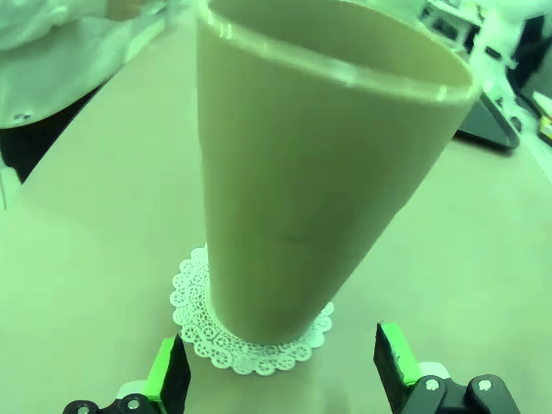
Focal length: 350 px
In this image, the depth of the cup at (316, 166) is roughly 9 centimeters.
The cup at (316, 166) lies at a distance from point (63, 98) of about 53 centimeters.
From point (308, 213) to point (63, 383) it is 16 centimeters.
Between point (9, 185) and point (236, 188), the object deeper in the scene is point (9, 185).
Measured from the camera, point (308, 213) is 10 centimeters away.
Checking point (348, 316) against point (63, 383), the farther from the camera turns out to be point (348, 316).
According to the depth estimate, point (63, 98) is 46 centimeters from the camera.
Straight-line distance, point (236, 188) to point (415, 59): 9 centimeters.
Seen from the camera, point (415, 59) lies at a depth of 12 centimeters.
